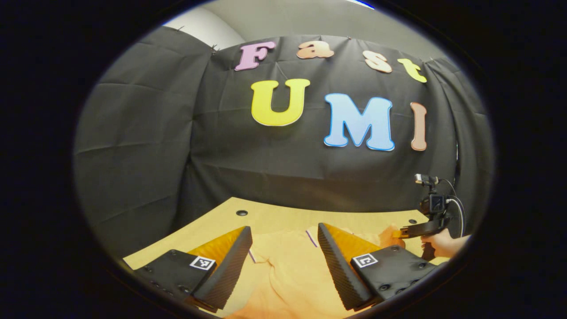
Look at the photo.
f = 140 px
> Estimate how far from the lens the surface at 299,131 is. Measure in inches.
About 29.4 inches
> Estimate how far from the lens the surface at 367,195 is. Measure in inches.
About 25.9 inches
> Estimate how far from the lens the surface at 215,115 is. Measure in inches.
About 34.6 inches
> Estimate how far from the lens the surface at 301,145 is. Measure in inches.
About 29.4 inches
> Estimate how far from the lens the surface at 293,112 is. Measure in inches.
About 30.0 inches
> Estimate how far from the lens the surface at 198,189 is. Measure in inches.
About 37.2 inches
